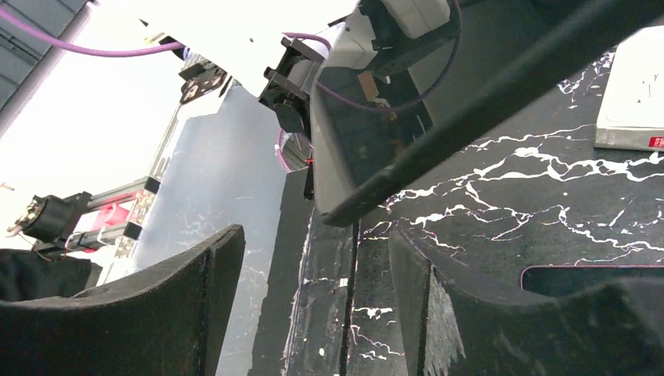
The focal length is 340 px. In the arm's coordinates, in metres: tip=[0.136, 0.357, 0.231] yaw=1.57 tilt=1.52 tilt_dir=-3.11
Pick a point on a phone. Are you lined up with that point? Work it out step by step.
Phone: at (550, 281)
Where the gripper would land if lowered straight down: (445, 334)
Gap right in the image ≈ 0.093 m
Gap up in the image ≈ 0.027 m
Image right, in the arm's axes = (cos(yaw), sin(yaw)) = (cos(1.57), sin(1.57)) = (0.001, 1.000)
Image up, in the arm's axes = (-sin(yaw), cos(yaw)) = (-1.000, 0.001)
Move = gap right × image right + gap up × image up = 0.093 × (0.001, 1.000) + 0.027 × (-1.000, 0.001) = (-0.027, 0.093) m
New position = tip + move = (0.136, 0.357) + (-0.027, 0.093) = (0.109, 0.450) m
Length of the move = √((-0.027)² + 0.093²) = 0.097 m
Lined up (within 0.02 m)? 0.097 ≥ 0.02, so no
